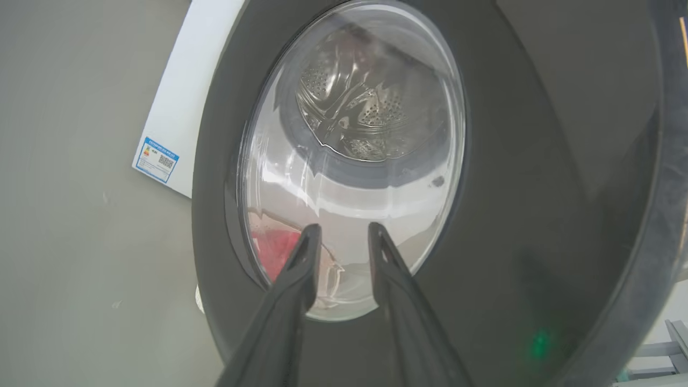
How far does the camera sit from pixel (150, 358)? In cm, please. Reply in plain English. Answer: Estimated at 45 centimeters.
Seen from the camera, which is farther off, pixel (93, 296) or the blue label at (157, 159)? Reply in plain English. Answer: The blue label at (157, 159) is the more distant one.
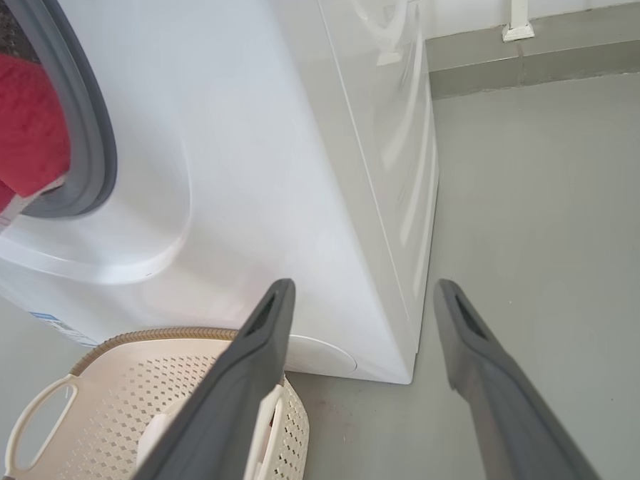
How far does the camera sit from pixel (200, 320)? In cm, please. Reply in plain English. Answer: Estimated at 41 centimeters.
Seen from the camera, which is farther off, pixel (409, 309) or the basket at (111, 405)? Reply in plain English. Answer: The basket at (111, 405) is the more distant one.
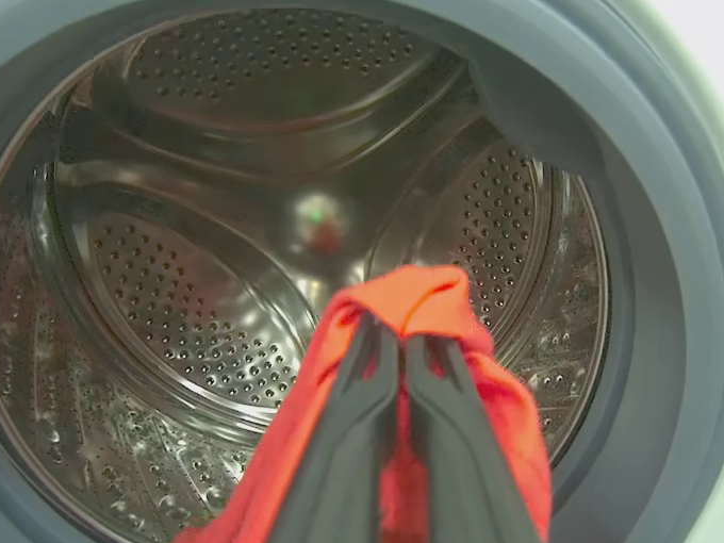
How far does the camera sit from pixel (634, 217)? In cm, please. Reply in plain English. Answer: Estimated at 16 centimeters.
Seen from the camera, which is farther off, pixel (602, 163) or pixel (6, 34)? Reply in plain English. Answer: Pixel (602, 163) is the more distant one.
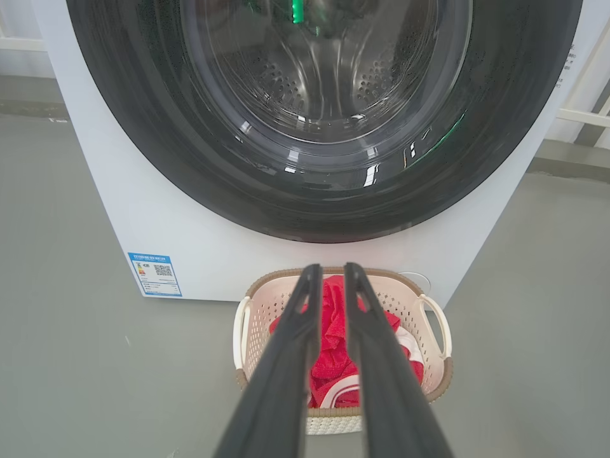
How far does the camera sit from pixel (279, 226)? In cm, please. Reply in plain English. Answer: Estimated at 44 centimeters.
Seen from the camera, which is farther off, pixel (67, 431) or pixel (27, 129)? Reply in plain English. Answer: Pixel (27, 129) is the more distant one.
